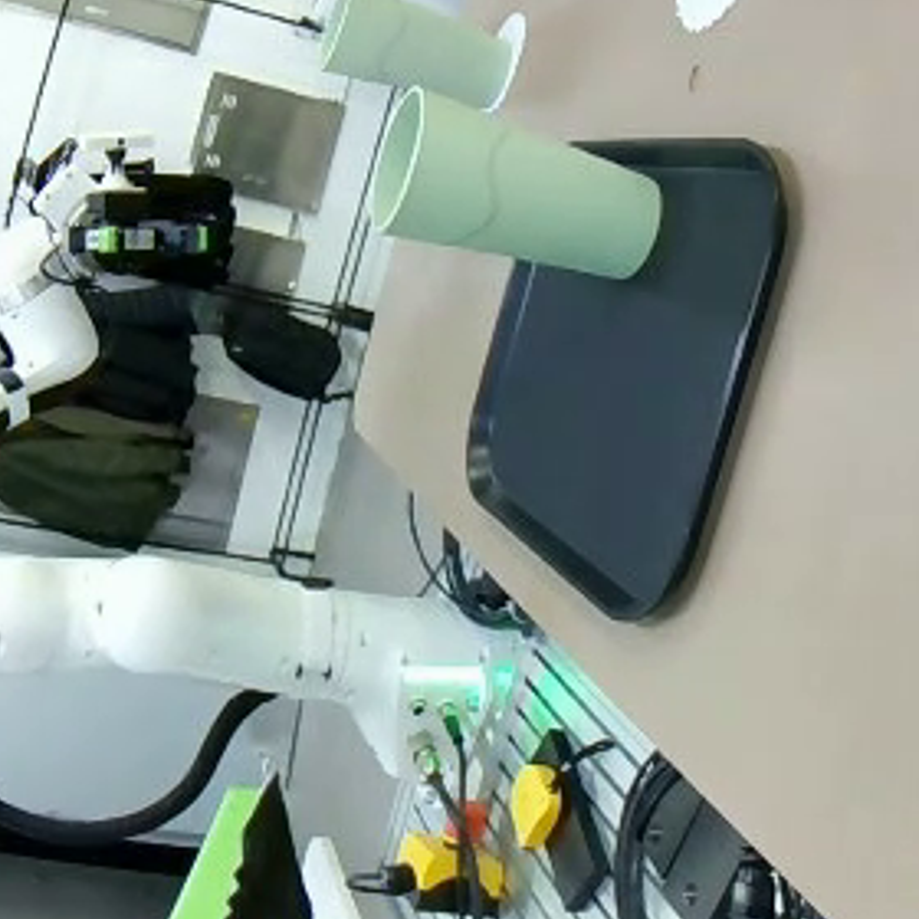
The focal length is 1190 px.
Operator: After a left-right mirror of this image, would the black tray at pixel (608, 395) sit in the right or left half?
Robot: left
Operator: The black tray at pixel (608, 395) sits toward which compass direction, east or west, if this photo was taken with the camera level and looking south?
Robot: west
